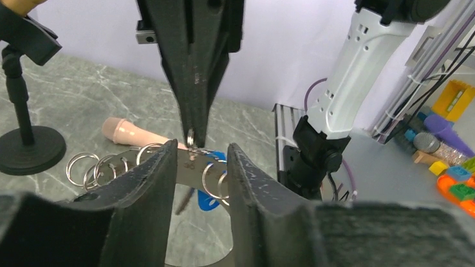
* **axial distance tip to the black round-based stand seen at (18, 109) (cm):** 19
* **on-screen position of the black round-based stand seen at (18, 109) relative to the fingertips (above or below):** above
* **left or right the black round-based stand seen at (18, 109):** left
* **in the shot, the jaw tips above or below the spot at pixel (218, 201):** above
